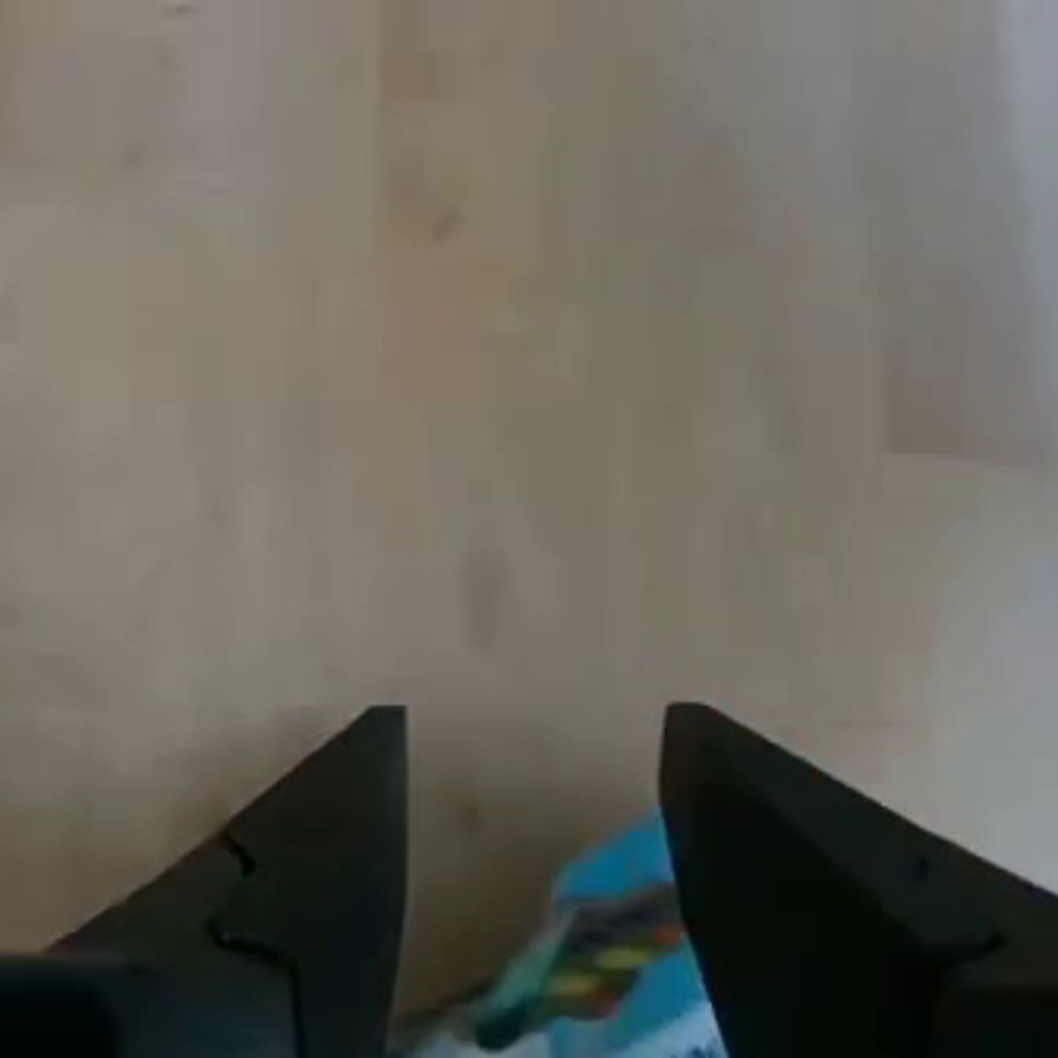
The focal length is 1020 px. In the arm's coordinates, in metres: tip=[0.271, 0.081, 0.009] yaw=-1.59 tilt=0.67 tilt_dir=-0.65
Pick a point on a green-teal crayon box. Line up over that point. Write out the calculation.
Green-teal crayon box: at (593, 965)
Going straight down, the gripper lands at: (457, 744)
Offset right in the image ≈ 0.008 m
Offset up in the image ≈ -0.024 m
Image right, in the arm's axes = (cos(yaw), sin(yaw)) = (cos(-1.59), sin(-1.59)) = (-0.019, -1.000)
Image up, in the arm's axes = (-sin(yaw), cos(yaw)) = (1.000, -0.019)
Move = offset right × image right + offset up × image up = 0.008 × (-0.019, -1.000) + (-0.024) × (1.000, -0.019) = (-0.024, -0.008) m
Goal = tip + move = (0.271, 0.081) + (-0.024, -0.008) = (0.247, 0.073) m
Distance to move = √((-0.024)² + (-0.008)²) = 0.025 m
Lined up before the move (within 0.02 m)? 0.025 ≥ 0.02, so no
